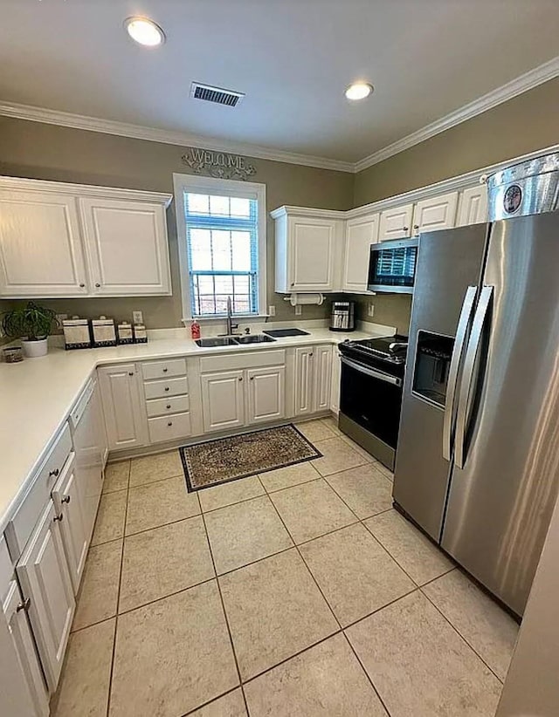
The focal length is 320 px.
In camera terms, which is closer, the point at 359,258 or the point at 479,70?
the point at 479,70

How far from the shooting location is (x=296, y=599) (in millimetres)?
1595

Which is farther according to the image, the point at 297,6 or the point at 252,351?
the point at 252,351

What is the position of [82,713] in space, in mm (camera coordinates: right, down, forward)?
(-712, 1287, 1168)

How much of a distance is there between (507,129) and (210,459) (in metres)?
3.33

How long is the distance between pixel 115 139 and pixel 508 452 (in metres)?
3.55

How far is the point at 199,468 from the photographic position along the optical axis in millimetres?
2658

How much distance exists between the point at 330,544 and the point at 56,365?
219 centimetres

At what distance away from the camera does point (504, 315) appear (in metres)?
1.38

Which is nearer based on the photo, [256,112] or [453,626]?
[453,626]

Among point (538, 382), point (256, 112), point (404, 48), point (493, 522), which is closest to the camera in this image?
point (538, 382)

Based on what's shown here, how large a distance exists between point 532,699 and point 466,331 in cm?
125

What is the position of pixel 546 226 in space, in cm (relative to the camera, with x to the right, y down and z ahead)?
(101, -50, 122)

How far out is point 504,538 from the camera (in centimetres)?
147

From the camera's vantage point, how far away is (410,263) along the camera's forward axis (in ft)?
8.16

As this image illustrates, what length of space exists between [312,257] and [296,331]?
0.81 m

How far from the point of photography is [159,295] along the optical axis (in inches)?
113

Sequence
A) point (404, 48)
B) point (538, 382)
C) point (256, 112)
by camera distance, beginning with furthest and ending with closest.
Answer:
point (256, 112)
point (404, 48)
point (538, 382)

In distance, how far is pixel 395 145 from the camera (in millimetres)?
3059

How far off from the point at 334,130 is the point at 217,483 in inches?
123

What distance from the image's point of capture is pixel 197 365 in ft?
9.24

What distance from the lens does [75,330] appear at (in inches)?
106

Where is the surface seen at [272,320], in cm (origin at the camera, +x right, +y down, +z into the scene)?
(-8, -43, 367)
